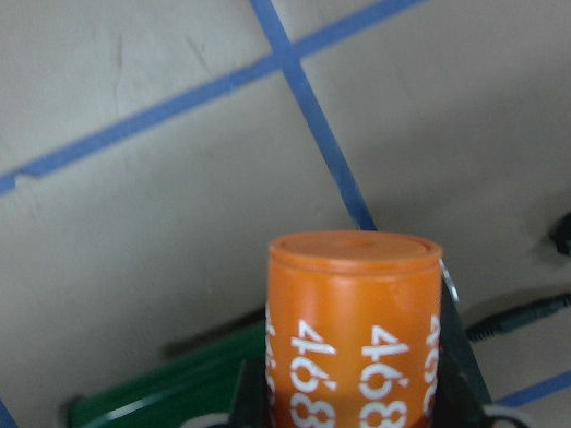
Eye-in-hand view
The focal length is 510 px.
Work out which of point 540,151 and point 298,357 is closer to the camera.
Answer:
The nearer one is point 298,357.
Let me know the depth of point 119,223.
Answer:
It's about 27.8 cm away.
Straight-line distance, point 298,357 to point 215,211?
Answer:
approx 15.8 cm
